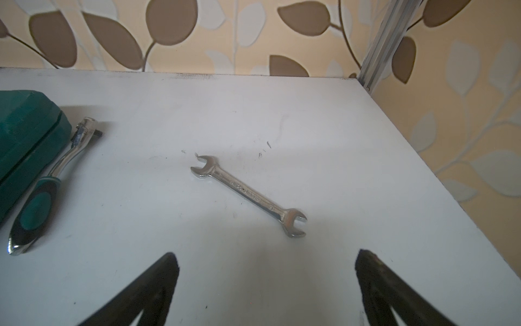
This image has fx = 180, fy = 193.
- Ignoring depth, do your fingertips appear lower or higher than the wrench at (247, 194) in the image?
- Lower
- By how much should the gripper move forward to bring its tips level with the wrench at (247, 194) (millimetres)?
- About 101mm
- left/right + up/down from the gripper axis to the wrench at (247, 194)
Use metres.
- 0.016m to the left / 0.032m down
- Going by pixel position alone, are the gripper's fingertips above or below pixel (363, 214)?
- Below
